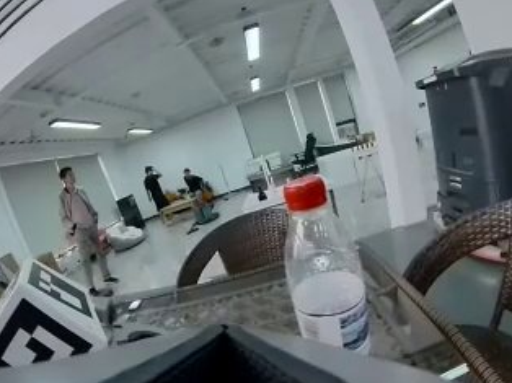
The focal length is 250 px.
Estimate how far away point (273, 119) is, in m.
4.944
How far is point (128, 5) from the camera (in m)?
1.522
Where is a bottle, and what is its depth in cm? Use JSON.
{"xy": [323, 271], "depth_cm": 16.8}
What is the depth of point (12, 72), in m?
1.668
